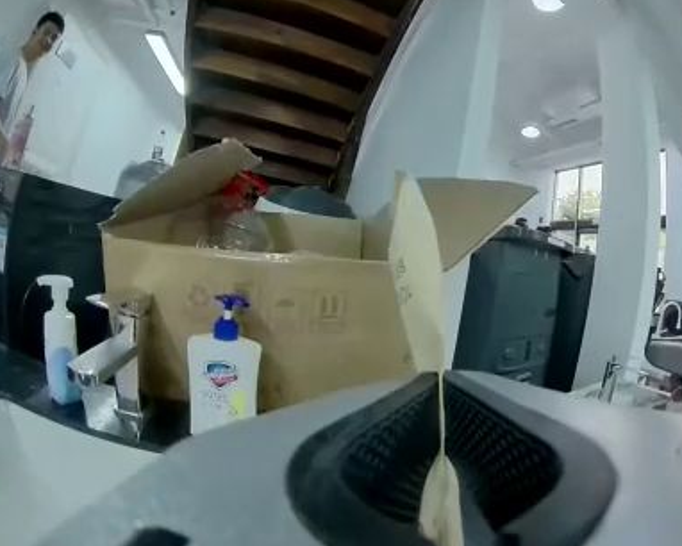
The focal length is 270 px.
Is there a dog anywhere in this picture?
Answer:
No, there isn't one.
The cardboard box at pixel (299, 298) is it farther from camera than the spot at (602, 345)? Write 1 for yes and 0 for no.
Answer:
0
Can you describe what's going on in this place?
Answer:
It looks like an indoor washing area, with a metal faucet and pump bottles on a counter in front of an open cardboard carton. A dark wooden staircase rises behind it, and a person stands off to the left. On the right there are dark cabinet-like units, a white pillar and a bright window.
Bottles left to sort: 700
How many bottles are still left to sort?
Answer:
700 bottles
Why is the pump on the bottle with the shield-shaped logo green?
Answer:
The pump on that bottle is actually blue.
